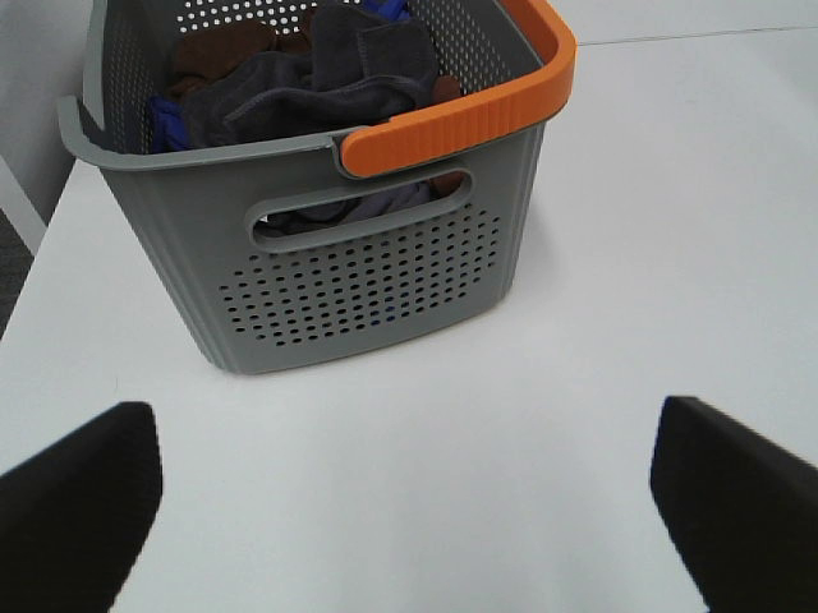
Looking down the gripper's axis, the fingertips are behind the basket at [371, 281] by 10 in.
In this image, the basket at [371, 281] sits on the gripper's left.
